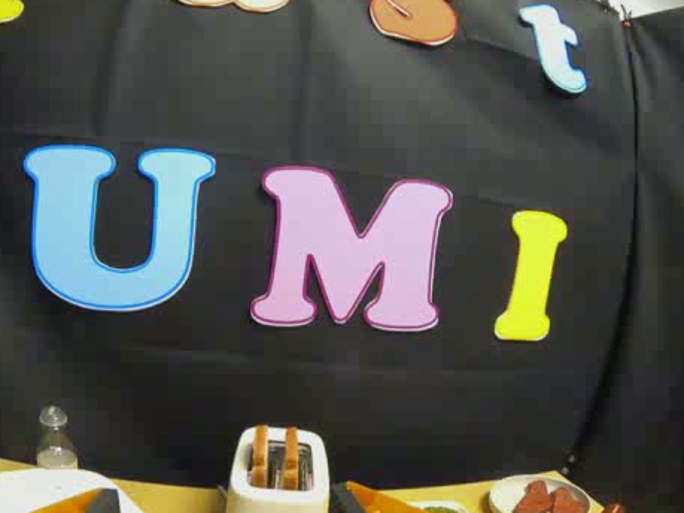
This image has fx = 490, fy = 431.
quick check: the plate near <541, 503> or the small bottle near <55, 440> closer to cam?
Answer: Looks like the small bottle.
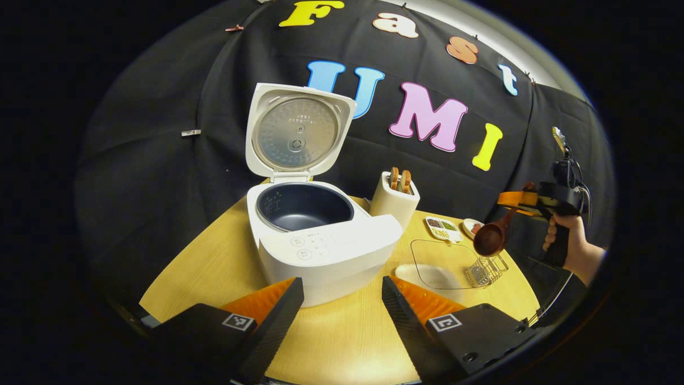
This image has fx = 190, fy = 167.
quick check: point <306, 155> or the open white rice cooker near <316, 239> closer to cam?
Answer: Looks like the open white rice cooker near <316, 239>.
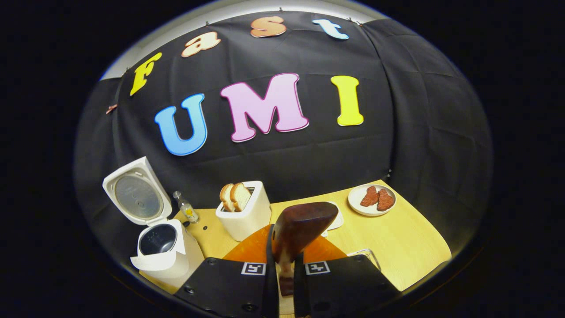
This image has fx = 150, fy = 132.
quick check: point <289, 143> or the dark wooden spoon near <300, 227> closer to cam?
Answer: Looks like the dark wooden spoon near <300, 227>.
